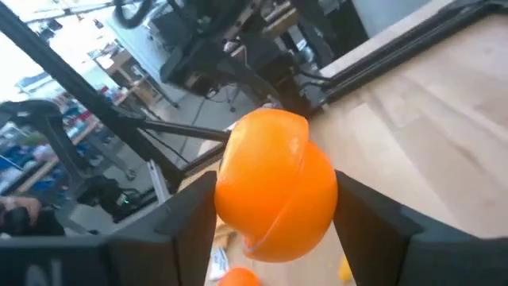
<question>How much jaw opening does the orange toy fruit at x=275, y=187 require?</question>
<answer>4 centimetres</answer>
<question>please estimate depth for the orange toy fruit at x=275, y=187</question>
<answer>8 centimetres</answer>
